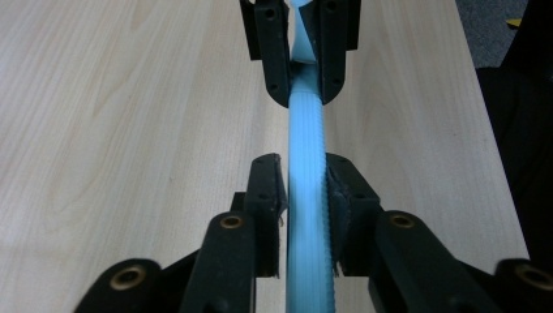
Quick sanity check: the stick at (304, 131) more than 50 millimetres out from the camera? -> yes
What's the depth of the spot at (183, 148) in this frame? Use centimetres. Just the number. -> 18.2
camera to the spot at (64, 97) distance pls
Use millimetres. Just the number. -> 214
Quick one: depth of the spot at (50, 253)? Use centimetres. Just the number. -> 16.4
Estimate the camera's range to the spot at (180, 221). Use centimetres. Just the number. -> 16.2
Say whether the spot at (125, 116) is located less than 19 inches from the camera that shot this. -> yes
